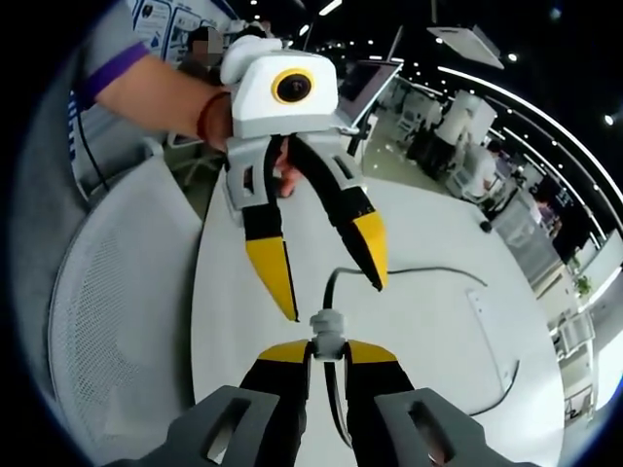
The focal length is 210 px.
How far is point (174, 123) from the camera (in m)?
0.147
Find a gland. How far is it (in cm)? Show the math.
Pixel: (328, 332)
Edges: (314, 336), (344, 333)
Size in the image = √((344 - 314)² + (336 - 333)²) = 30 px
True size ≈ 1.6 cm
Depth = focal length · true size / size in the image = 210 · 1.6 / 30 = 11.2 cm
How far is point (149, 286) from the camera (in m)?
0.200
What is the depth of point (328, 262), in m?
0.366
